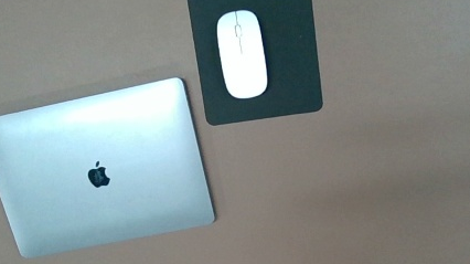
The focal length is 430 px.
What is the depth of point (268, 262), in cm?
65.0
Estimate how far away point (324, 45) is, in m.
0.58
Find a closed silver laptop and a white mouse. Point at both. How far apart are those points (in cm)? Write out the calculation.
Closed silver laptop: at (97, 178), depth ≈ 61.7 cm
White mouse: at (243, 54), depth ≈ 56.5 cm
Offset in the image plane ≈ 26.7 cm
Depth offset = 61.7 - 56.5 = 5.2 cm
Straight-line distance = sqrt(offset in the image plane^2 + depth offset^2) = sqrt(26.7^2 + 5.2^2) = 27.2 cm
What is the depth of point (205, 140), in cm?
61.1
